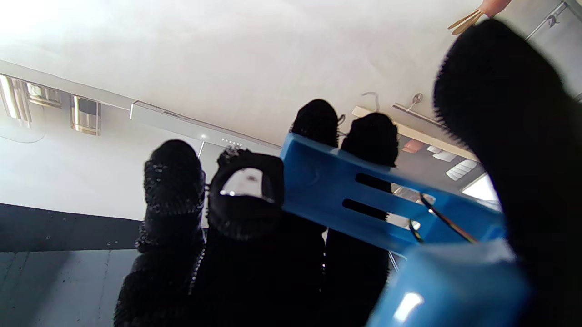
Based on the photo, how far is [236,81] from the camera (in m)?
0.63

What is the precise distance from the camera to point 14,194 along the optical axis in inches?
29.43

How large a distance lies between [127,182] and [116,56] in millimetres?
399

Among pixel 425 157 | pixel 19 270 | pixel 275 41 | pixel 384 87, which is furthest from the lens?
pixel 19 270

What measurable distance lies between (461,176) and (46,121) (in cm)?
136.1

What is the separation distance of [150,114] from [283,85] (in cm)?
35.5

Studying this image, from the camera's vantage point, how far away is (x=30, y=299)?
1.56 m

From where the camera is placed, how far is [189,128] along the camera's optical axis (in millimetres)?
692

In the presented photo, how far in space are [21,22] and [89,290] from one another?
187.8 centimetres

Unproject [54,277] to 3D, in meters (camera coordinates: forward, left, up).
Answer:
(1.678, 1.569, -0.795)

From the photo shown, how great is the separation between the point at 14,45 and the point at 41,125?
0.19 m

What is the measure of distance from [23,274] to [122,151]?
177.4cm

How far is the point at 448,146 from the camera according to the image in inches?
33.88

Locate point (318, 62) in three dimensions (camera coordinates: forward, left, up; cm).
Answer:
(61.9, -8.9, 24.9)

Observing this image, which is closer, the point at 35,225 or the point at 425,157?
the point at 425,157

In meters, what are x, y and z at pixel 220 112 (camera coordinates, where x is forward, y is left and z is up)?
(0.681, 0.171, 0.137)

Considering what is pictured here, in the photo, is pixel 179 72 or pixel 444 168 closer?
pixel 179 72

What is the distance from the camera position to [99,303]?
5.492 feet

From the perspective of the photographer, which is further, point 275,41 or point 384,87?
point 384,87

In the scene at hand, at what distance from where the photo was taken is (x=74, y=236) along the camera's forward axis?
1.86m

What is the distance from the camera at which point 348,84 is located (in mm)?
665

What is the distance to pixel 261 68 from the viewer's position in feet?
2.01

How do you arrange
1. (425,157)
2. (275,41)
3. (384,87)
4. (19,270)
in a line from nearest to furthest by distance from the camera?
(275,41) < (384,87) < (425,157) < (19,270)
